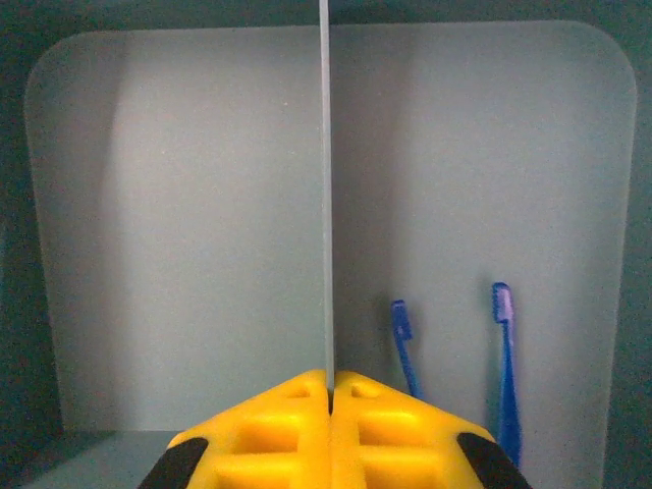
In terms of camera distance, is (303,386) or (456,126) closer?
(303,386)

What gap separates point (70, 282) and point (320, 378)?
0.323ft

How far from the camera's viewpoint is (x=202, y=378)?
13.4 cm

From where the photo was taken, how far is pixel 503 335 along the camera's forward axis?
5.02 inches

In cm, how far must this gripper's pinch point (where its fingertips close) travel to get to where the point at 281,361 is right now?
4.2

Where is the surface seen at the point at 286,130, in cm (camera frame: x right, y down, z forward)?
(-1.2, -3.5, 12.4)

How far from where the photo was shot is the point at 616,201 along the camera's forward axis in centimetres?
12.3

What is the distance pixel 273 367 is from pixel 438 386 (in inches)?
2.16

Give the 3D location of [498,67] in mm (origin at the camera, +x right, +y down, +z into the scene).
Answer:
(52, -53, 120)

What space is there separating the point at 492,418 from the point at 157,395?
0.370 feet

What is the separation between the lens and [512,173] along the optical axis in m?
0.124

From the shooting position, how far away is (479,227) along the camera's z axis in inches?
4.95

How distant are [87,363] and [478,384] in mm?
132

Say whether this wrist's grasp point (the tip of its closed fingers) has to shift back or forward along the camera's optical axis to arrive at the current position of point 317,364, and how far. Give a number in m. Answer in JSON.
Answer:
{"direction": "forward", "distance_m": 0.037}

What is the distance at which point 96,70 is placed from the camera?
0.126m

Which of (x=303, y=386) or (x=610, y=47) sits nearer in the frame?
(x=303, y=386)

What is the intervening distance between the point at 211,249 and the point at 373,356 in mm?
63

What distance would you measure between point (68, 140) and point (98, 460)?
10.3 cm

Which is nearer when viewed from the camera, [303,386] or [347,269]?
[303,386]

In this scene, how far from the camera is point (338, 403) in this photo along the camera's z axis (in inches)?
2.91

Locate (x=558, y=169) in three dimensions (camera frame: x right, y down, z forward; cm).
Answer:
(7.2, -2.3, 12.3)

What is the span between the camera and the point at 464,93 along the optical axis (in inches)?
4.78

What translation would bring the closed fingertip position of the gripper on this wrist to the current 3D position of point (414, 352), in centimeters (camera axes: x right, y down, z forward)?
(2.7, 0.1, 3.7)

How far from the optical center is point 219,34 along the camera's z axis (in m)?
0.122

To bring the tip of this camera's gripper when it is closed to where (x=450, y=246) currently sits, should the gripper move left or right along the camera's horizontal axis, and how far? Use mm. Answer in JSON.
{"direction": "right", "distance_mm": 38}
